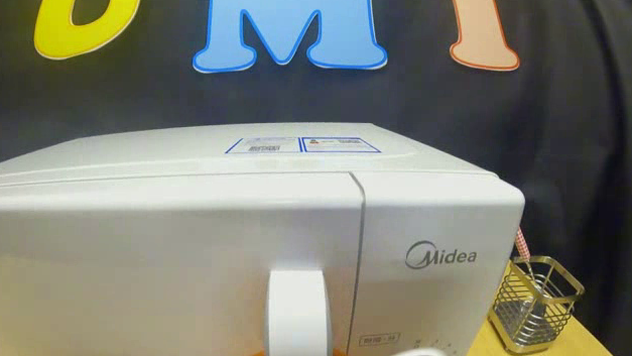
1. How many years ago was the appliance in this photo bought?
The photo can't show when it was bought, so I can't tell.
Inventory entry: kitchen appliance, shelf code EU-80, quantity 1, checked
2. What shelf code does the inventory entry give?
EU-80
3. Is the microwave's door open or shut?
Shut
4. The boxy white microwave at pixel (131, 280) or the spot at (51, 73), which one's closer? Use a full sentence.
Weighing the spot at (51, 73) against the boxy white microwave at pixel (131, 280) for camera distance, the nearer is the boxy white microwave at pixel (131, 280).
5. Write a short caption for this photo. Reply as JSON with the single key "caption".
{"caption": "A white Midea microwave in front of a dark curtain with colorful letters"}
